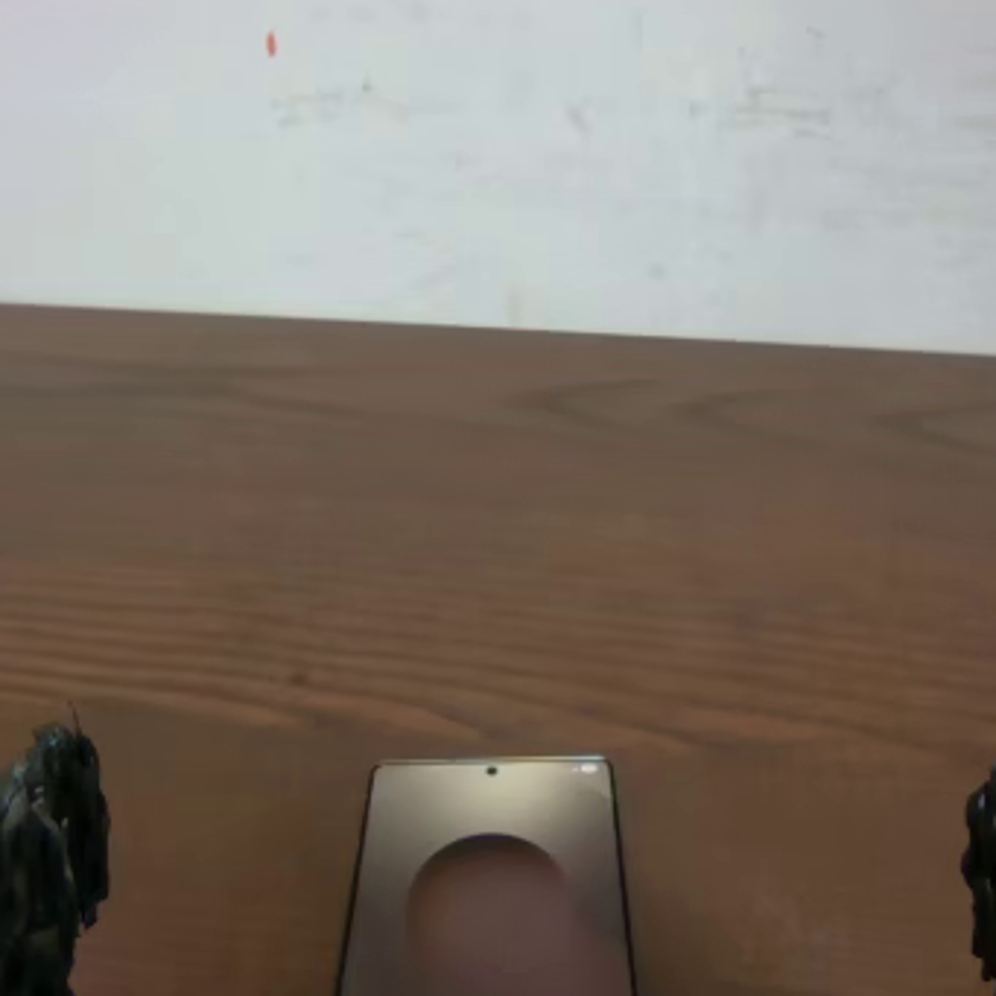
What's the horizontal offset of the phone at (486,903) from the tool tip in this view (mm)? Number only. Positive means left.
19
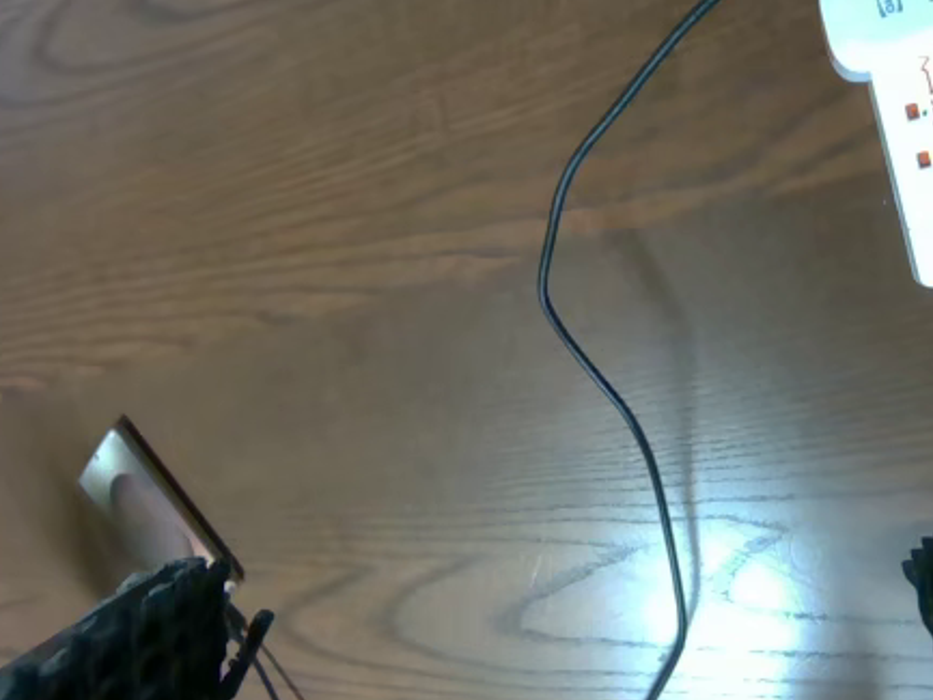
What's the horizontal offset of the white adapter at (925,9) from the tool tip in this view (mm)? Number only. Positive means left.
-149
